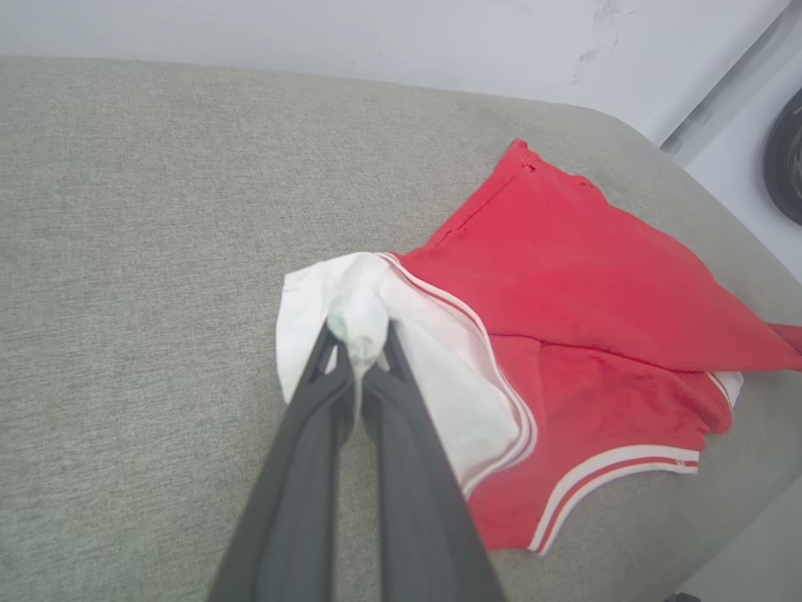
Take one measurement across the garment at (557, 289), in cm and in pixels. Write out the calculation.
Physical span ≈ 25.6 cm
Opposite edges: (486, 180), (678, 472)
Apparent span = √((678 − 486)² + (472 − 180)²) = 349 px
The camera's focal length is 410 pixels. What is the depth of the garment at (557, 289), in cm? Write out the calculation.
Distance = focal length × physical span ÷ apparent span = 410 × 25.6 ÷ 349 = 30.1 cm
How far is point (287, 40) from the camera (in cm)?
55.5
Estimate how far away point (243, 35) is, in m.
0.529
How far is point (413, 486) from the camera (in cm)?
6.0
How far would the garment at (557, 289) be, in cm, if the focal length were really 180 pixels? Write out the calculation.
Distance = focal length × physical span ÷ apparent span = 180 × 25.6 ÷ 349 = 13.2 cm
